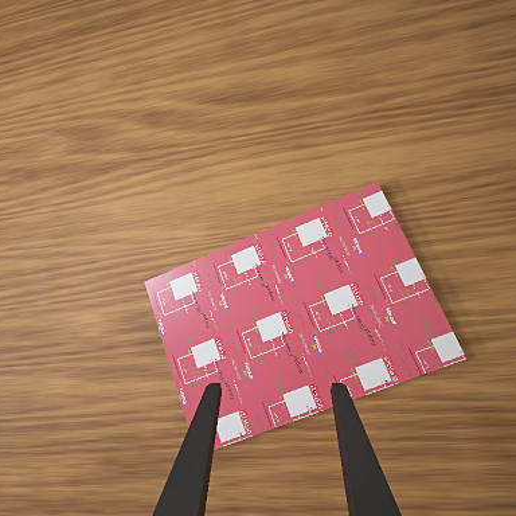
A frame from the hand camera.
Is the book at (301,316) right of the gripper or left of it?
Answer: Easy: right.
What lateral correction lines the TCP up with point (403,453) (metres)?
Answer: That's 0.102 metres to the right.
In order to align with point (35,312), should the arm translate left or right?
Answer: Left, I think.
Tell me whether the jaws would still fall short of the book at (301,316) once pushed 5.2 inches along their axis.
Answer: no
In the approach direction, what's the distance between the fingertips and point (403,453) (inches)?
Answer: Roughly 0.7 inches.
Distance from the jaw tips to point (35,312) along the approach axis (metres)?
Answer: 0.133 metres more.
